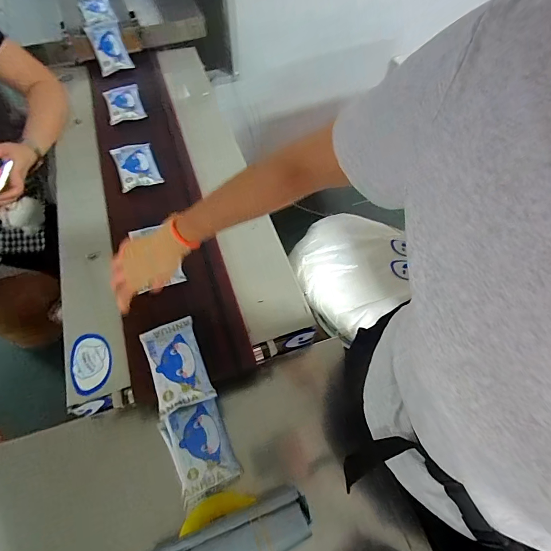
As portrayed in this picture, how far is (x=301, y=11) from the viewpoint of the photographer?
1.09m

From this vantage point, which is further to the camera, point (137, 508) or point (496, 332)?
point (137, 508)

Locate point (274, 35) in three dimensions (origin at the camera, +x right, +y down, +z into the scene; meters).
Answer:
(-0.005, -0.782, 1.118)

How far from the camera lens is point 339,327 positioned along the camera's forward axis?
85.2 centimetres

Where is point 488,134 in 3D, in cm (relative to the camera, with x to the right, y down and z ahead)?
(11.6, -7.7, 18.7)

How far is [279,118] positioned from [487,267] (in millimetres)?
1406

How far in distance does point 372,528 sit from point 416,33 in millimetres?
1697

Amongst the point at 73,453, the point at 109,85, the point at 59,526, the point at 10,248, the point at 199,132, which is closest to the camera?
the point at 59,526

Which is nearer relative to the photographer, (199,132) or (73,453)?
(73,453)

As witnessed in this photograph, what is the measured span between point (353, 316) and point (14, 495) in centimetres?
72.9

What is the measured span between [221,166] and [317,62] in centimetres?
54.8

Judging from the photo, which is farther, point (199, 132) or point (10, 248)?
point (199, 132)

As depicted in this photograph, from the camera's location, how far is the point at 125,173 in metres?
0.77

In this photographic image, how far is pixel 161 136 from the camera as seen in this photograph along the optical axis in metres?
1.22

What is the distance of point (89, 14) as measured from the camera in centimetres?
99.5

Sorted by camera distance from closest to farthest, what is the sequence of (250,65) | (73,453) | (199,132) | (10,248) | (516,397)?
(516,397)
(73,453)
(10,248)
(250,65)
(199,132)

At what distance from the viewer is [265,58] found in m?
1.18

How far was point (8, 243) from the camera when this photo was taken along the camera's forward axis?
2.891 ft

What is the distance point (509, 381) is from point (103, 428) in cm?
66.0

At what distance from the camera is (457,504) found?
355 millimetres

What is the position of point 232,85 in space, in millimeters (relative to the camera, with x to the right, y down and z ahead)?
(-155, -682, 1226)

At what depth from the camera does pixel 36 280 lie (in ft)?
3.94

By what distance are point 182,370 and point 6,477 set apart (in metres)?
0.32
